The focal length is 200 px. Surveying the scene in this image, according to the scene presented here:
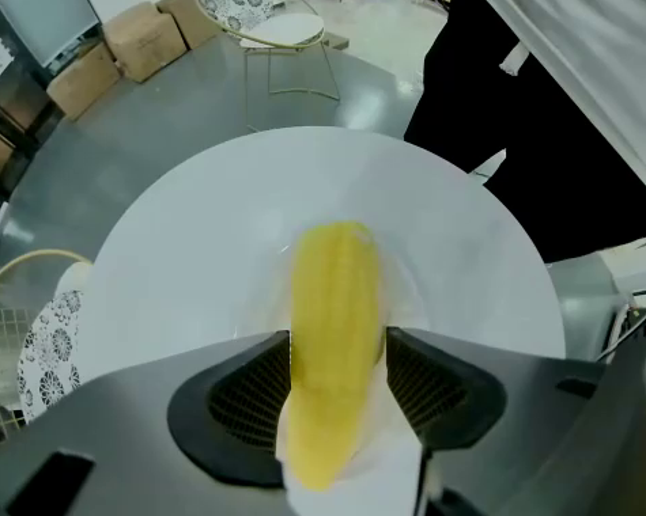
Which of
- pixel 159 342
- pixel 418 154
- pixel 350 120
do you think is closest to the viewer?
pixel 159 342

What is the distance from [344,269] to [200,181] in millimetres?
154

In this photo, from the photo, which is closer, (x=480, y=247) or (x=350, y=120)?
(x=480, y=247)

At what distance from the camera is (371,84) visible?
3.344 feet

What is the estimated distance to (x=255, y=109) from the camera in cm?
100.9

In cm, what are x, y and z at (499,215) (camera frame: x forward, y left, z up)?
(15.3, -16.7, 3.6)

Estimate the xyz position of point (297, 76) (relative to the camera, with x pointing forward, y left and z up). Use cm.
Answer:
(105.5, 19.4, 119.5)

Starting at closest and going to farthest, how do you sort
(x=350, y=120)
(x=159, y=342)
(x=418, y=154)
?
(x=159, y=342), (x=418, y=154), (x=350, y=120)

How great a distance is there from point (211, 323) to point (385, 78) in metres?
1.620

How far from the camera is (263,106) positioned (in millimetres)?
1010

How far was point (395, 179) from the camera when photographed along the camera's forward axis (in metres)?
0.161

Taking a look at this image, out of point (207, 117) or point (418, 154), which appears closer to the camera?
point (418, 154)

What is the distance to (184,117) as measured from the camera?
3.415 ft

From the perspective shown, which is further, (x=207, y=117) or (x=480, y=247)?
(x=207, y=117)

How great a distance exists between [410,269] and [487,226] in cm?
9.0

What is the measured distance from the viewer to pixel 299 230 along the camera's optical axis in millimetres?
155

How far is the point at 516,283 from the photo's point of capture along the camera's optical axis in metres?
0.141

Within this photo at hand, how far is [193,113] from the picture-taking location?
1.042 metres

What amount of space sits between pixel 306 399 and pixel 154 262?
0.529ft

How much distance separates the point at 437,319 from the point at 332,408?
3.72 inches

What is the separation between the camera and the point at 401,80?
40.43 inches

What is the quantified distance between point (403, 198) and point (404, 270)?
61 millimetres

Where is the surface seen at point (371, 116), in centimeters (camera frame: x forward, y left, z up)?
(96.4, -26.8, 79.4)
